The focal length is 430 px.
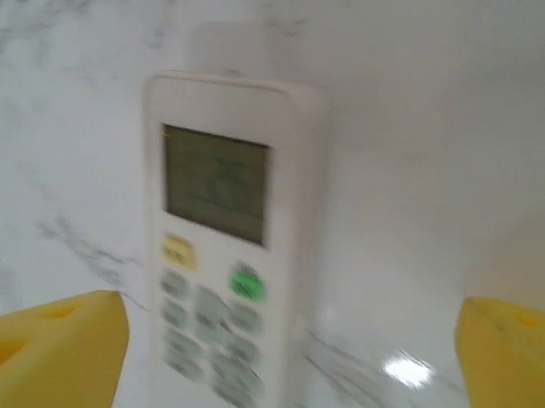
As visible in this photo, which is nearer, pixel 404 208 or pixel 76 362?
pixel 76 362

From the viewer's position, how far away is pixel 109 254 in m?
0.184

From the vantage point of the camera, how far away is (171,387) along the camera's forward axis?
152mm

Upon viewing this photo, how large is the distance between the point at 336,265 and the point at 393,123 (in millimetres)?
42

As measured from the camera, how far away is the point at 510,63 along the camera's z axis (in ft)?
0.274

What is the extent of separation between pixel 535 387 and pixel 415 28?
7.3 centimetres

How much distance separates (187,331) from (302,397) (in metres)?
0.042

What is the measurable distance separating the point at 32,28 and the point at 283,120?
141 mm

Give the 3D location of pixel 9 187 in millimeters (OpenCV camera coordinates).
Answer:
(-135, -9, 224)

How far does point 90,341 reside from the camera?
0.273 ft

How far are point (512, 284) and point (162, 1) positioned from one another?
0.127 meters

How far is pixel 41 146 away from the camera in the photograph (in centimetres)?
19.7

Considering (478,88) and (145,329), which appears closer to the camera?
(478,88)

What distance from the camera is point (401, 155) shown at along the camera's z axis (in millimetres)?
101

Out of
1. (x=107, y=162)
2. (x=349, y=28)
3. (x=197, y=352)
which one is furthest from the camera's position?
(x=107, y=162)

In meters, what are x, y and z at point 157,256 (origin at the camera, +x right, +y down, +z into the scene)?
(-0.036, 0.017, 0.139)

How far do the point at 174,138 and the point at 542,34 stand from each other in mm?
92

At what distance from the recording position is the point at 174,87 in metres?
0.119

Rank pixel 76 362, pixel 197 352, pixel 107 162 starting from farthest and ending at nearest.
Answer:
pixel 107 162 → pixel 197 352 → pixel 76 362

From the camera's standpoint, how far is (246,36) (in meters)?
0.119

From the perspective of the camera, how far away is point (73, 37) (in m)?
0.165

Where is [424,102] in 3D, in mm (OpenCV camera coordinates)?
(34, -23, 95)
